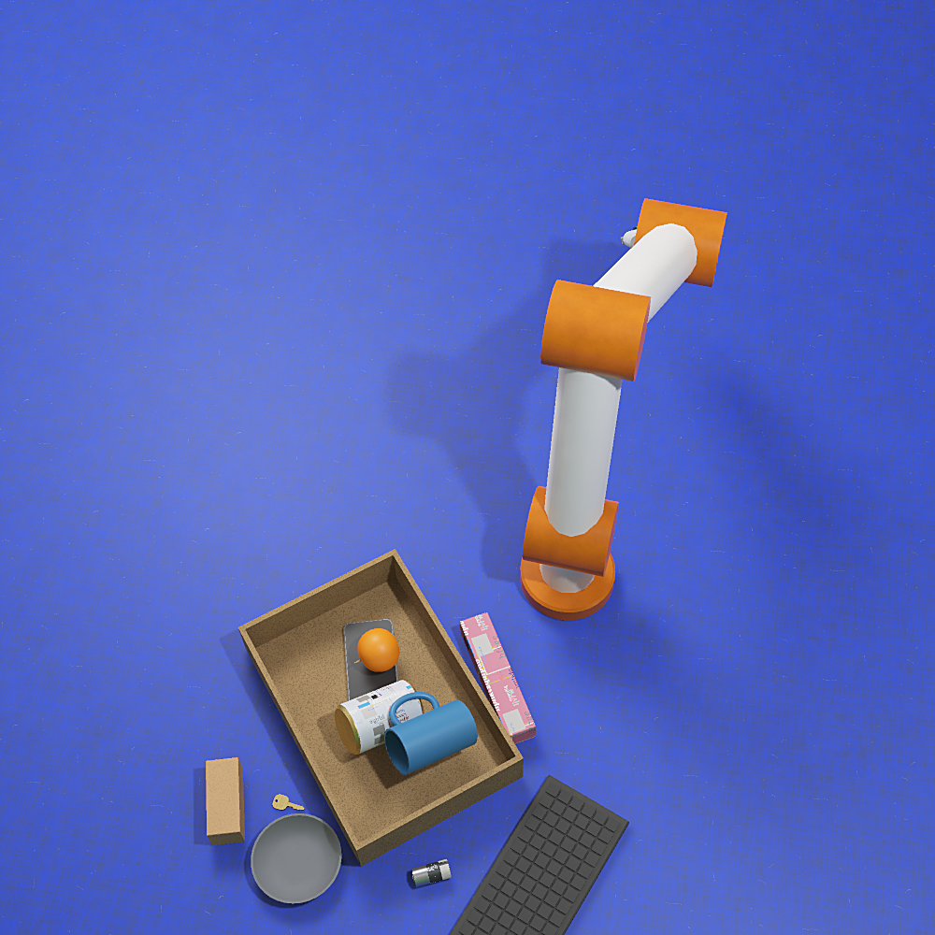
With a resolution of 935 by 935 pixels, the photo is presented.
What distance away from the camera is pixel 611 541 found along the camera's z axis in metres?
2.141

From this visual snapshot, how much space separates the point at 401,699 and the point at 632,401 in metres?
0.677

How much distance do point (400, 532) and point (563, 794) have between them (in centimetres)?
49.5

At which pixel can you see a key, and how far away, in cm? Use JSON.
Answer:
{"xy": [284, 803], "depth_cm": 208.7}

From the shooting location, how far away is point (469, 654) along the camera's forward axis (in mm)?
2200

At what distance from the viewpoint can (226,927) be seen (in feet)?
6.570

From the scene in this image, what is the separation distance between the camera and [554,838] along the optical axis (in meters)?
2.039

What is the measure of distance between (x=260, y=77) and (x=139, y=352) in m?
0.673

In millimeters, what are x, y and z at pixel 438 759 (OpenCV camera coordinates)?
(-39, 404, 2039)

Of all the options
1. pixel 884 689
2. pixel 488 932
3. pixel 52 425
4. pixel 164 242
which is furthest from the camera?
pixel 164 242

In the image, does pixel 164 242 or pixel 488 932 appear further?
pixel 164 242

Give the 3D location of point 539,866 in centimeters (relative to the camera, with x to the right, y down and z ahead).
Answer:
(9.8, 54.7, 202.2)

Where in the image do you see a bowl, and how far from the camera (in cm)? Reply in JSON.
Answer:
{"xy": [295, 858], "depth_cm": 204.5}

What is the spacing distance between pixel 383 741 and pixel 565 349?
25.00 inches

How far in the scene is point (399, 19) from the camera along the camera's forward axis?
2.925 m

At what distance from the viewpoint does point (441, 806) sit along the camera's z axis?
2.019 meters

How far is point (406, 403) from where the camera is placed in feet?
8.019

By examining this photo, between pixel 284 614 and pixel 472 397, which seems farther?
pixel 472 397

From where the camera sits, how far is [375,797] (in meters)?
2.090
